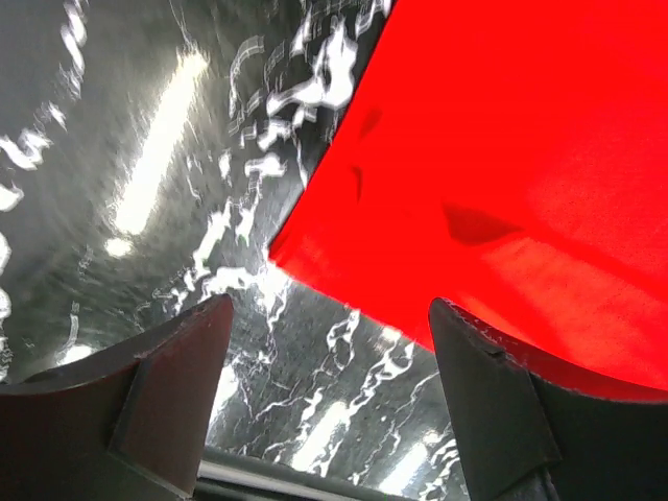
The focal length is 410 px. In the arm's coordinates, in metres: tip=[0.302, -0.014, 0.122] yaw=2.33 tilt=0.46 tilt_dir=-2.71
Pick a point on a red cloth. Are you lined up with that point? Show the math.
Red cloth: pixel (491, 177)
Where the gripper would land: (303, 209)
Error right in the picture ≈ 0.120 m
Error up in the picture ≈ 0.017 m
Picture right, in the arm's axes = (cos(yaw), sin(yaw)) = (cos(2.33), sin(2.33)) = (-0.688, 0.725)
Picture up, in the arm's axes = (-sin(yaw), cos(yaw)) = (-0.725, -0.688)
Move = error right × picture right + error up × picture up = 0.120 × (-0.688, 0.725) + 0.017 × (-0.725, -0.688) = (-0.095, 0.075) m
Target = tip + move = (0.302, -0.014) + (-0.095, 0.075) = (0.207, 0.061) m
Distance to move = √((-0.095)² + 0.075²) = 0.121 m
Lined up (within 0.02 m)? 0.121 ≥ 0.02, so no
